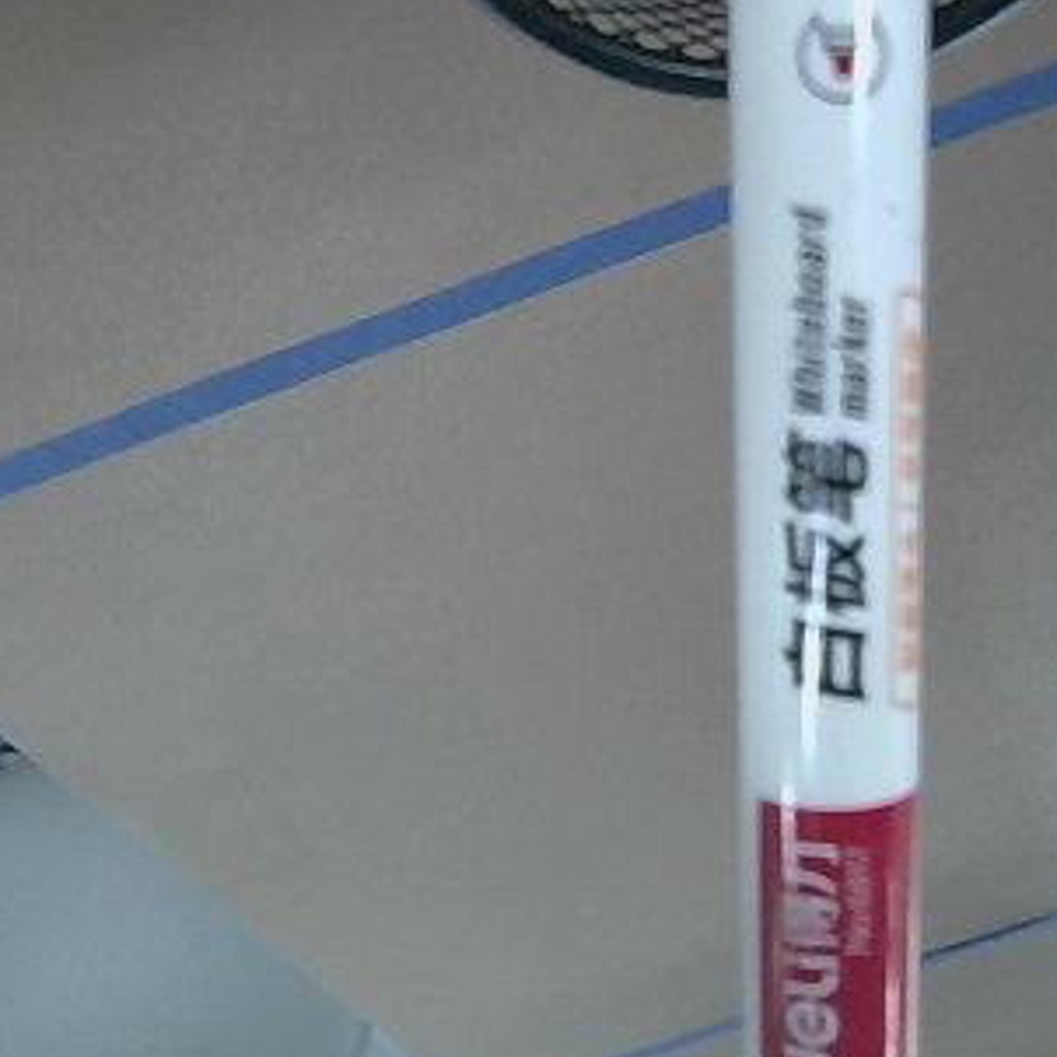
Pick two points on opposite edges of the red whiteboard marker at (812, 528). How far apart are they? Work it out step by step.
Physical size ≈ 1.4 cm
Edge pixels: (736, 528), (922, 528)
Apparent size = 922 − 736 = 186 px
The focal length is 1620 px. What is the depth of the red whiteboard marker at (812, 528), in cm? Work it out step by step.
Distance from the camera = focal length × physical size / apparent size = 1620 × 1.4 / 186 = 12.2 cm
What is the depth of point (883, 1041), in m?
0.13
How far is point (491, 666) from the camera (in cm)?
45.0
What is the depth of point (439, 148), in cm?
31.9
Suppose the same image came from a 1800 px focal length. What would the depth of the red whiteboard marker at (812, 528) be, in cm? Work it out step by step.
Distance from the camera = focal length × physical size / apparent size = 1800 × 1.4 / 186 = 13.5 cm
